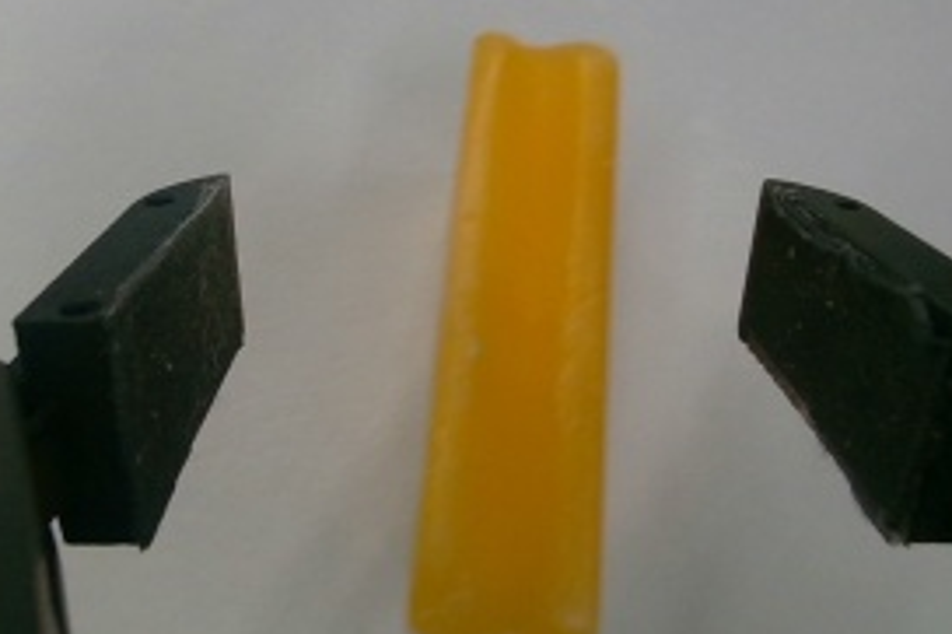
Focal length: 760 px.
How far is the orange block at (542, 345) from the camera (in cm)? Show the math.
Actual size: about 2.9 cm
Endpoints: (442, 337), (606, 351)
Size in the image = sqrt((606 - 442)^2 + (351 - 337)^2) = 165 px
Distance = focal length * actual size / size in the image = 760 * 2.9 / 165 = 13.4 cm
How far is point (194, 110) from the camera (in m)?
0.214
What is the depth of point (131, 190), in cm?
20.6
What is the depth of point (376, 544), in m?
0.182
